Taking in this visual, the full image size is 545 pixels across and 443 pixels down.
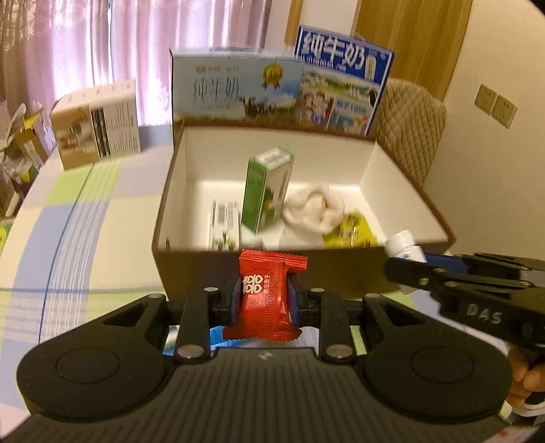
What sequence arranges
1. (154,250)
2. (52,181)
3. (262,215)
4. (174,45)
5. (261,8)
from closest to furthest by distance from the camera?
(154,250), (262,215), (52,181), (261,8), (174,45)

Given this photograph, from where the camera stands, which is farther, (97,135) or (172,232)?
(97,135)

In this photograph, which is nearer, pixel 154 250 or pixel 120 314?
pixel 120 314

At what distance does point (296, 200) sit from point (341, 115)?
34.7 cm

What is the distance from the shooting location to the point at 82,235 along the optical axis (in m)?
0.31

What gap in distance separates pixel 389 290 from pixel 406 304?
1.63 inches

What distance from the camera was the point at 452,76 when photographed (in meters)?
0.67

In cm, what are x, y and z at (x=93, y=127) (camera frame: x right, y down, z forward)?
(-32.9, -17.1, 38.3)

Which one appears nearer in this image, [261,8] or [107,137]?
[107,137]

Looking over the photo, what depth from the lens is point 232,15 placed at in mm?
1011

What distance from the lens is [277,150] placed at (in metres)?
0.32

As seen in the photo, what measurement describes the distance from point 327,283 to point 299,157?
0.797 ft

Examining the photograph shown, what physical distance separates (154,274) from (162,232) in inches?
4.47

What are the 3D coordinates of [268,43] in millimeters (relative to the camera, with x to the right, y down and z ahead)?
(10, -895, 1087)

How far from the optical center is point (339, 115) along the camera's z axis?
1.884 feet

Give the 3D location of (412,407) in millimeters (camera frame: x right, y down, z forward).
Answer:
(31, 40, 36)

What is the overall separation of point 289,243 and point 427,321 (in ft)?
0.99

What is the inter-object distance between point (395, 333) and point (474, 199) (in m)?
0.98

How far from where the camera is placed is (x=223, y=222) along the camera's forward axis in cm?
34.3

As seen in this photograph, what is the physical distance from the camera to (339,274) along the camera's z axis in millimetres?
249

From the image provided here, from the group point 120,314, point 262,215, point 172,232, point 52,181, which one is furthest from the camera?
point 52,181

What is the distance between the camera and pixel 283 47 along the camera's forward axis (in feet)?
2.96

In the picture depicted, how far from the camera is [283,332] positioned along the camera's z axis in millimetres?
129
